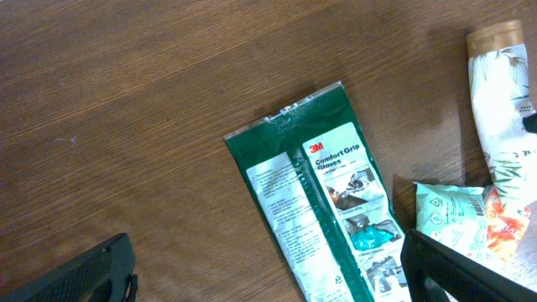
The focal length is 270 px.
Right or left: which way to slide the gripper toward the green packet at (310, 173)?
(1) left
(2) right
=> (2)
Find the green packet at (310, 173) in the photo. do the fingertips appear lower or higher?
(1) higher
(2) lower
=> (2)
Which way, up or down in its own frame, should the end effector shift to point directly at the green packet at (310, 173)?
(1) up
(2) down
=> (2)
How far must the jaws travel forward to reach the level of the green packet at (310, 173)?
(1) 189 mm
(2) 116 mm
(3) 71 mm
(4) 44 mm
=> (1)
